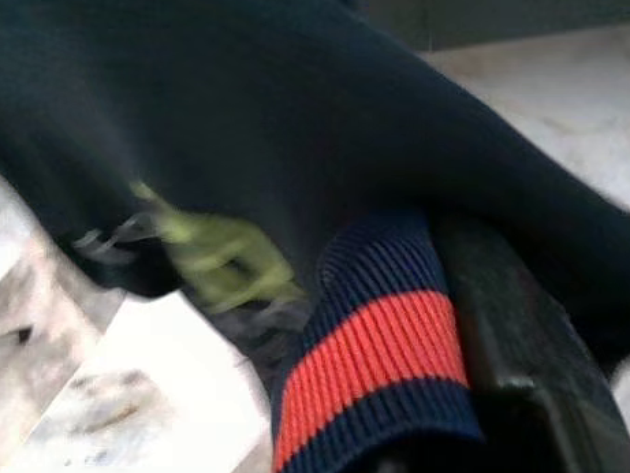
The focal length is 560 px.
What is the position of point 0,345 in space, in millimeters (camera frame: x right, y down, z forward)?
(-526, 183, 952)

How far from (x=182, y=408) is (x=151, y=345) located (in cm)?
13.1

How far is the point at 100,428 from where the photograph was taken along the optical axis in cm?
85.6

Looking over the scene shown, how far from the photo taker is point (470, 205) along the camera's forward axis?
73 mm

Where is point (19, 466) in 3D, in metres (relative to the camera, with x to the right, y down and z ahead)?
(-0.453, 0.354, 0.862)

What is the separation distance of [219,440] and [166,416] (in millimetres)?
101

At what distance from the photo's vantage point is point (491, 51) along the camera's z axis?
104.2 cm

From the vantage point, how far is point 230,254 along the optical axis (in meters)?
0.178

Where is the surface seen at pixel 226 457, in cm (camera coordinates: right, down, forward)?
(-12.4, 30.9, 77.1)

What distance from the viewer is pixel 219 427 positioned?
798 mm

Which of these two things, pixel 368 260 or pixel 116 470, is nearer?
pixel 368 260

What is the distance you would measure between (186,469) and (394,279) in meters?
0.810

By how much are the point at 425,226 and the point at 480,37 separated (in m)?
0.773

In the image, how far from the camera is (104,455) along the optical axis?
830mm

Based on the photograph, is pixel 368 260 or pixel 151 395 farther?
pixel 151 395

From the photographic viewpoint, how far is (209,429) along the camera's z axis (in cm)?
80.0

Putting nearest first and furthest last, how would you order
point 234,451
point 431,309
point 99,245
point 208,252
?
point 431,309 < point 208,252 < point 99,245 < point 234,451

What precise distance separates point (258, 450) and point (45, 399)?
0.391m

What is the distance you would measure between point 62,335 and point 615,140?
3.191ft

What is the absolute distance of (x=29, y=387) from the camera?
0.937 m

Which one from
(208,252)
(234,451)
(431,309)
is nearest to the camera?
(431,309)

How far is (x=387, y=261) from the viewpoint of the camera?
64 millimetres

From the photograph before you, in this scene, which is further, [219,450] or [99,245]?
[219,450]
